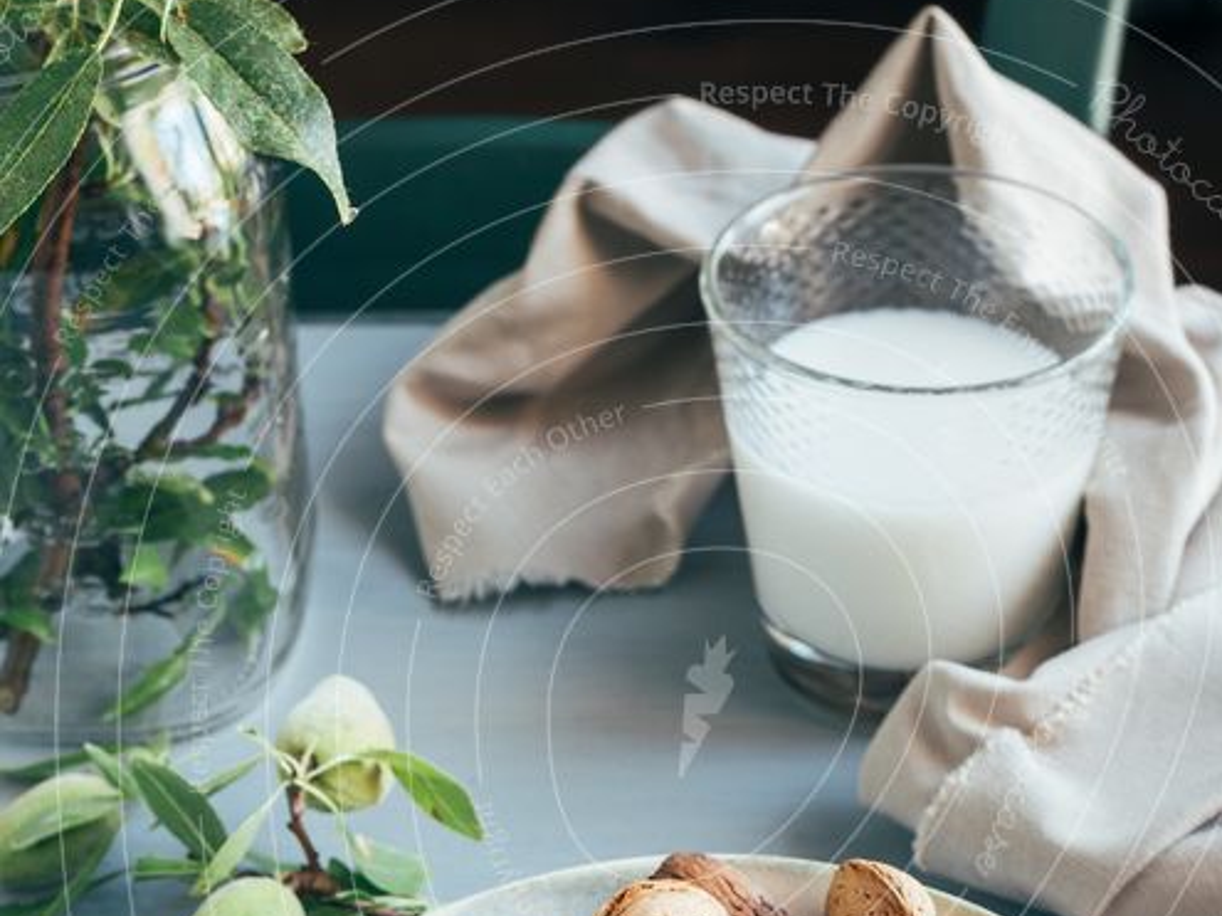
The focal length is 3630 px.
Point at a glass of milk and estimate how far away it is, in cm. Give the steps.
Position in the image: (912, 413)
Edge pixels: (882, 704), (936, 166)
Size in the image = √((936 − 882)² + (704 − 166)²) = 541 px
Physical size ≈ 10.8 cm
Distance from the camera = focal length × physical size / size in the image = 3630 × 10.8 / 541 = 72.5 cm
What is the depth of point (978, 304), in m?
0.757
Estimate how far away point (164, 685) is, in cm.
70.0
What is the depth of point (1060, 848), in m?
0.655
